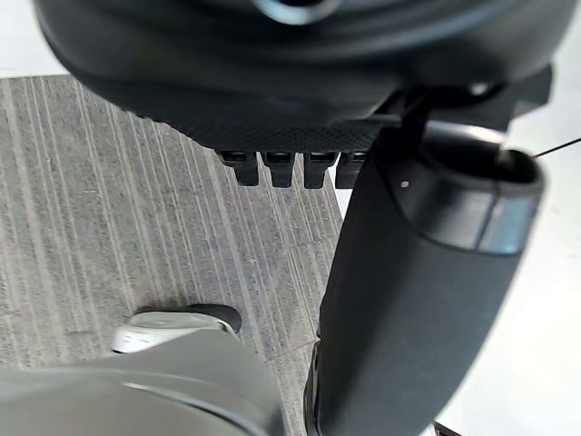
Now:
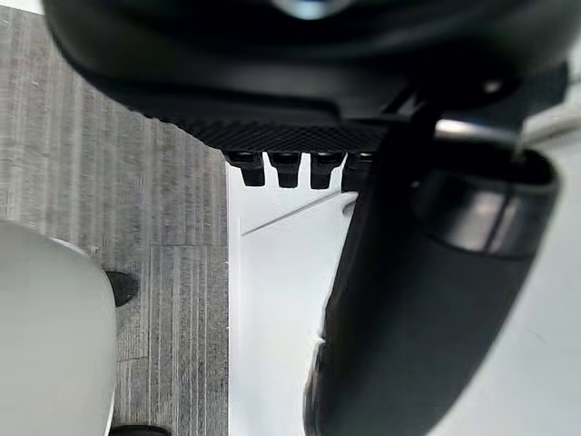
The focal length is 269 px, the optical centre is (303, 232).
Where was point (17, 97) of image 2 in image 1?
[157, 150]
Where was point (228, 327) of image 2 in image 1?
hidden
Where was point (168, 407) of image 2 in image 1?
hidden
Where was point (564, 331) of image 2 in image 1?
out of view
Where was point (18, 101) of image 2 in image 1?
[159, 153]
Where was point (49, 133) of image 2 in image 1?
[191, 174]
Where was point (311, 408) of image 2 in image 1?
on the gripper
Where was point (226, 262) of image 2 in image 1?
hidden
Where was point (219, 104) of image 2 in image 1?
on the gripper
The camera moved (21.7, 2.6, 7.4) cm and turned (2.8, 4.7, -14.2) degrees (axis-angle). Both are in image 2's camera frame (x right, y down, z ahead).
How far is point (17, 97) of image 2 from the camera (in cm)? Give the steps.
Same point in image 1: (157, 150)
Lens distortion: too large to triangulate
Estimated depth ≈ 47.1 cm
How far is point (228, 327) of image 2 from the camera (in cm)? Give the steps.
Same point in image 1: hidden, so can't triangulate
Estimated depth ≈ 60.1 cm
